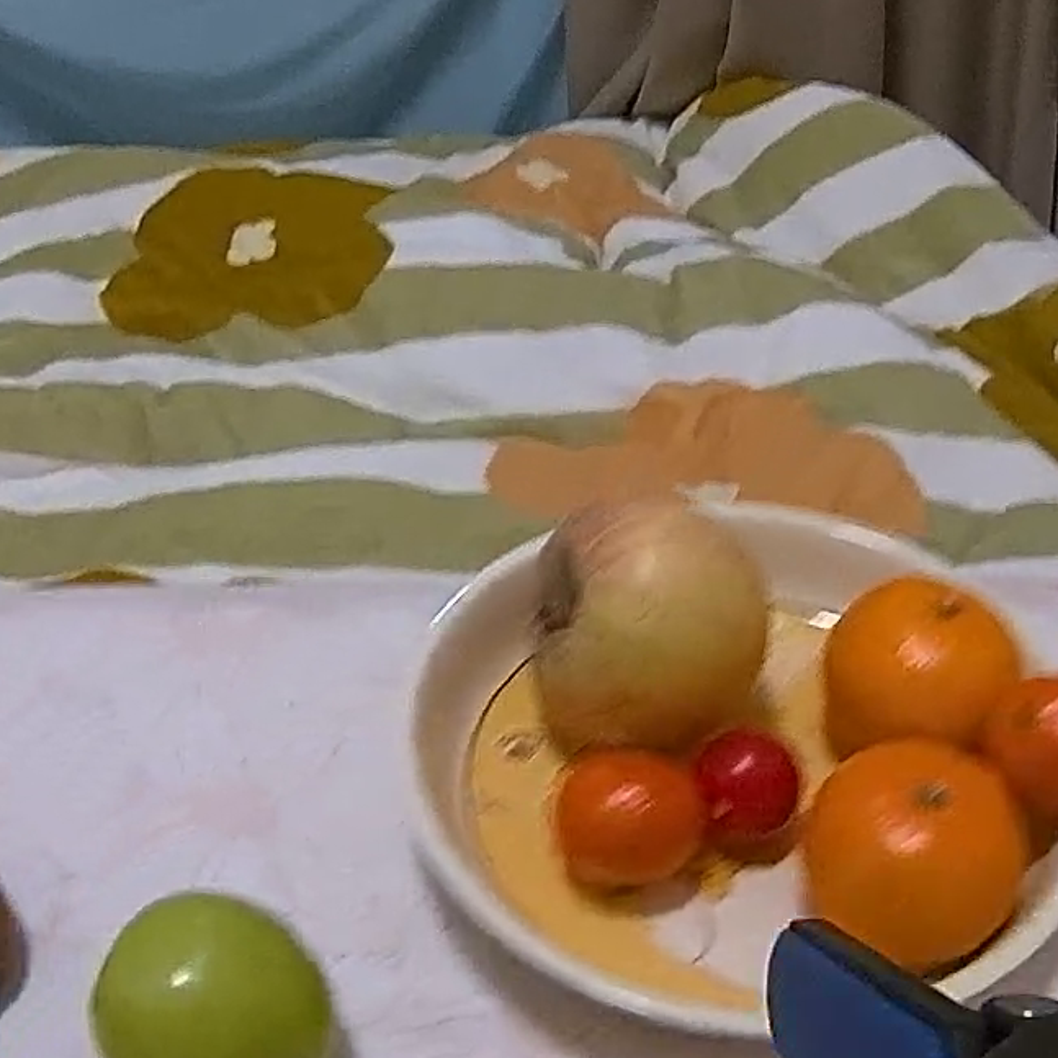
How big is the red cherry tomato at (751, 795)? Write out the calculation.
Real size ≈ 3.1 cm
Edge pixels: (736, 729), (762, 840)
Size in pixels = √((762 − 736)² + (840 − 729)²) = 114 px
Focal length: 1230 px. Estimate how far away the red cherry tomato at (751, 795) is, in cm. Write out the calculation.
Depth = focal length × real size / size in pixels = 1230 × 3.1 / 114 = 33.4 cm
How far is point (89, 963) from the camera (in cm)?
31.9
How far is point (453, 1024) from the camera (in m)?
0.30
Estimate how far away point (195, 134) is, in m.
1.49
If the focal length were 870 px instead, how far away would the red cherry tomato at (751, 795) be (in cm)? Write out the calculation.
Depth = focal length × real size / size in pixels = 870 × 3.1 / 114 = 23.7 cm
